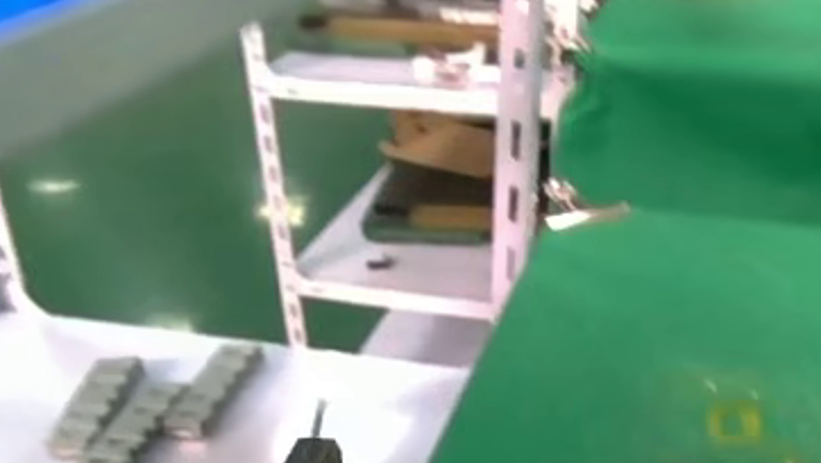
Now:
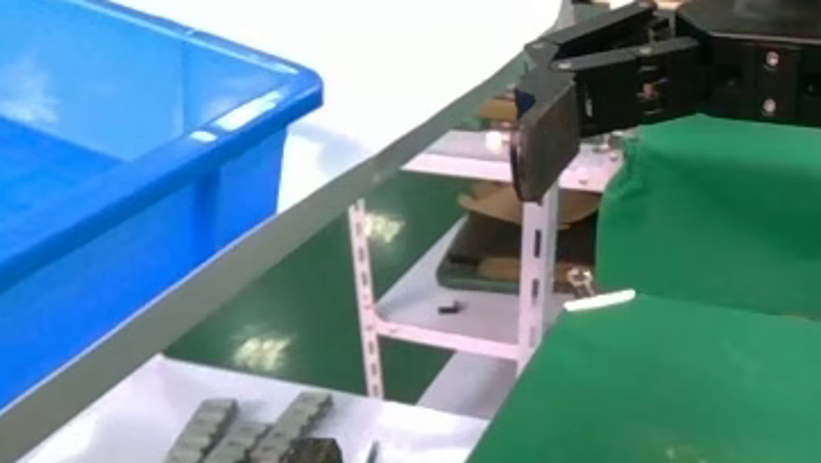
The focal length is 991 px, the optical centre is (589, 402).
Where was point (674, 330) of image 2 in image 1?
[685, 246]
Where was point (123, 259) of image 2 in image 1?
out of view
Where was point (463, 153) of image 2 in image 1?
[386, 79]
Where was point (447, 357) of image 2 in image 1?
[376, 322]
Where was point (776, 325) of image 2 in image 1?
[801, 236]
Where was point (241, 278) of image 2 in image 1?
[142, 63]
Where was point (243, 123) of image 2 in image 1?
out of view
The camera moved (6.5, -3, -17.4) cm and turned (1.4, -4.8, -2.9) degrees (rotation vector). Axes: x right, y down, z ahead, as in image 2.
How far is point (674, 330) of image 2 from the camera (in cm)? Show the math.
In image 1: (685, 246)
Lens distortion: small
With the camera's turn undone = (685, 246) rotated by (-1.4, 4.8, 2.9) degrees = (776, 276)
Shift in x = 776 - 674 = 102 px
Pixels from centre = 776 - 589 = 187 px
Depth = (focal length * move right - pixels from centre * move ahead) / shift = (991 * 6.5 - 187 * (-17.4)) / 102 = (6441.5 - (-3253.8)) / 102 = 9695.3 / 102 = 95.1 cm
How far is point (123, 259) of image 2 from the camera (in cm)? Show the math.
In image 1: out of view, so can't triangulate
Depth by eye ~ 35.8 cm
